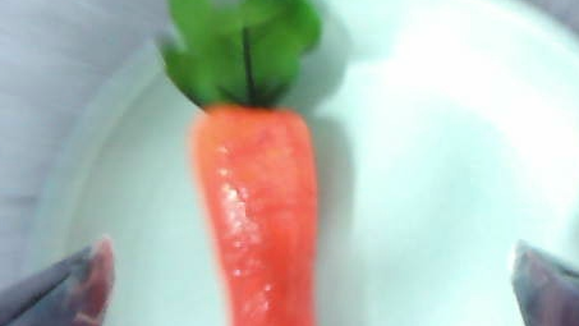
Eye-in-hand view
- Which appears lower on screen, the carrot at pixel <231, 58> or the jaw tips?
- The jaw tips are lower in the photo.
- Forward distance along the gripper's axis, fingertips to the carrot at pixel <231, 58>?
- In the gripper's forward direction, the gap from the tips to the carrot at pixel <231, 58> measures 52mm.
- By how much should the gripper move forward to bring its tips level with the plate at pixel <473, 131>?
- In the gripper's forward direction, the gap from the tips to the plate measures 67mm.
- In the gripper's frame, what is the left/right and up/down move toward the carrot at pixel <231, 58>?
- To line the gripper up with the carrot at pixel <231, 58> in its own frame, it should move 25mm left and 35mm up.
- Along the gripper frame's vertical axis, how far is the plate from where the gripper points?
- In the gripper's frame, the plate sits relative to its pointing line, up or down, at 7mm up.
